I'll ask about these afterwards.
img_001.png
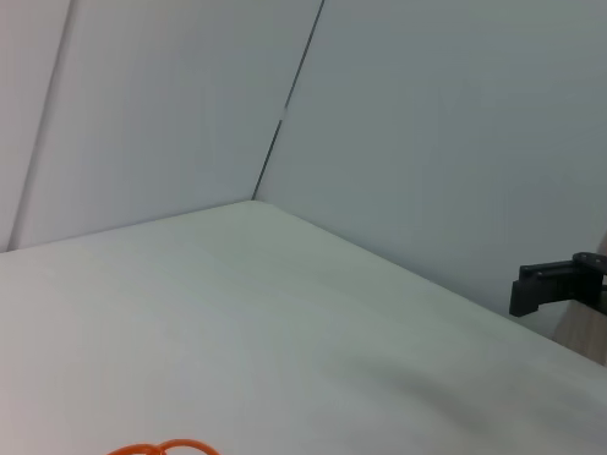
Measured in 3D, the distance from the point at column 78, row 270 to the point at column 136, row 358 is 12.1 cm.
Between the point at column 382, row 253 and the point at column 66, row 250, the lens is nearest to the point at column 66, row 250.
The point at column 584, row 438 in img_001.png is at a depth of 61.7 cm.
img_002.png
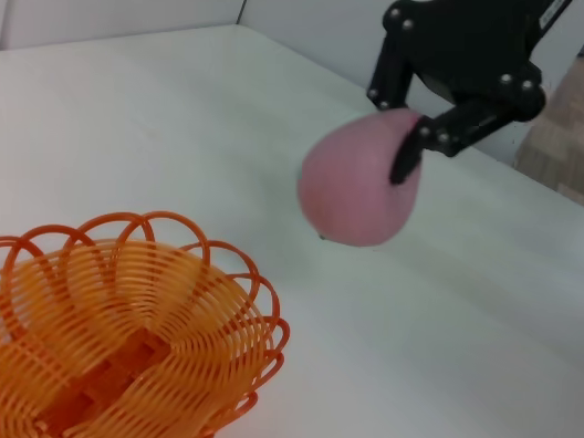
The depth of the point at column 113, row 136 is 49.2 cm.
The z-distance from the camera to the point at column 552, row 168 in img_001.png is 80.8 cm.
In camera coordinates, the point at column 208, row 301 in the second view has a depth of 34.7 cm.
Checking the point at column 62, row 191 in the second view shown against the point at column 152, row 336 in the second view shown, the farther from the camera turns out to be the point at column 62, row 191 in the second view shown.
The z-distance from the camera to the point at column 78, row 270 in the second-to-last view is 57.8 cm.
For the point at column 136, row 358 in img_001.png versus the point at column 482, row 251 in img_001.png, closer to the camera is the point at column 136, row 358 in img_001.png.
